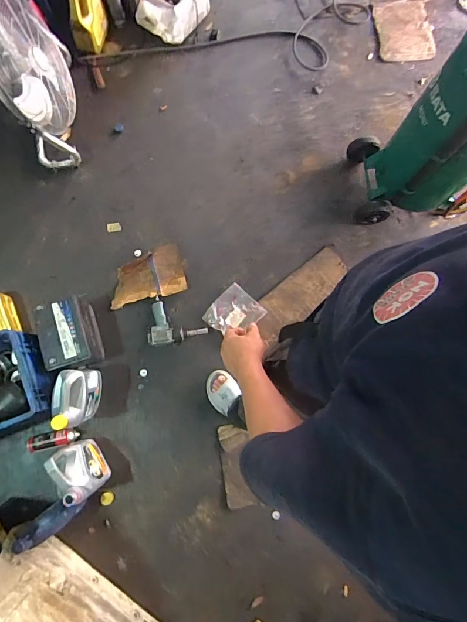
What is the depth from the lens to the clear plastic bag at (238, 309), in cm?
157.3
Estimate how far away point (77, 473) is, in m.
1.237
